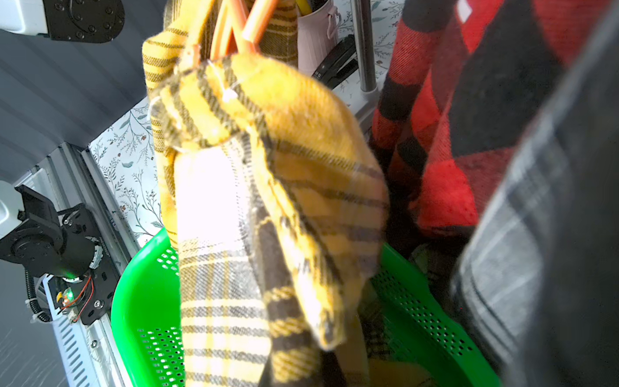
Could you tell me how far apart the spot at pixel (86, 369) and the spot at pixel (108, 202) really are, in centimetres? 26.1cm
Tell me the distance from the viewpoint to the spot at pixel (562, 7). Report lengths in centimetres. 8.4cm
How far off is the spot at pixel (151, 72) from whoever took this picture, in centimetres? 15.6cm
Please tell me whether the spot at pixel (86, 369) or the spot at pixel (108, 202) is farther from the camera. The spot at pixel (108, 202)
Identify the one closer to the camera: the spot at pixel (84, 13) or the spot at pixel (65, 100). The spot at pixel (84, 13)
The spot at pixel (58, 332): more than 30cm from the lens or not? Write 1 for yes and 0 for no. 1
